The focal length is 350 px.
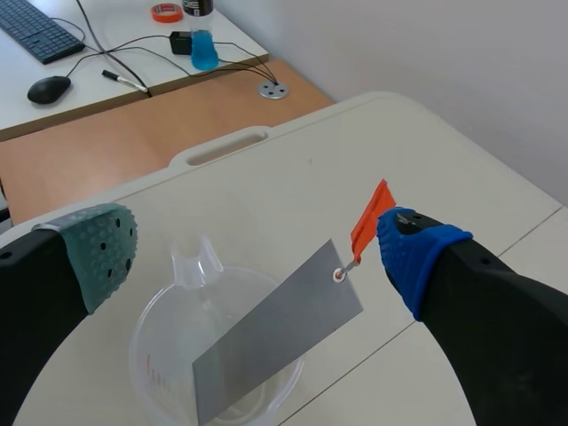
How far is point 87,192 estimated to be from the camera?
634 mm

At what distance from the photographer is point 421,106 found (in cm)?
48.3

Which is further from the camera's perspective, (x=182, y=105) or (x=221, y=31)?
(x=221, y=31)

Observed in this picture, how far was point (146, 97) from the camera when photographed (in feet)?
2.70

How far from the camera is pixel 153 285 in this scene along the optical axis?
0.30 meters

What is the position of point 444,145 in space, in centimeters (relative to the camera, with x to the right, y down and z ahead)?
(19.6, -8.3, 43.7)

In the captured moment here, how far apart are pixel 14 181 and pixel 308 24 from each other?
694 mm

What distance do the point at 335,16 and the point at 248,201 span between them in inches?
21.99

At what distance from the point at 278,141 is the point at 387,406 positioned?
0.965ft

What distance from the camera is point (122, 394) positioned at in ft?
0.81

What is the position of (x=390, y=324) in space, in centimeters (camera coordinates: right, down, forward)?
(8.5, 9.6, 29.2)

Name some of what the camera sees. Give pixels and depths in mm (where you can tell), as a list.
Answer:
- mouse [49,89]: 765 mm
- wooden desk [107,133]: 731 mm
- empty clear beaker [164,351]
- keyboard [36,30]: 922 mm
- grey metal plate [276,333]: 196 mm
- small blue flask [205,49]: 863 mm

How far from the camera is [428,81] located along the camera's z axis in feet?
2.02

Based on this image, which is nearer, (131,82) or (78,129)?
(78,129)

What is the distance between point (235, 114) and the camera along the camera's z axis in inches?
31.43

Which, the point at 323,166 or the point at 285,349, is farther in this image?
the point at 323,166

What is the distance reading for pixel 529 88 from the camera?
487 millimetres

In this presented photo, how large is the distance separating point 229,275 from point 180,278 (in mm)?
30
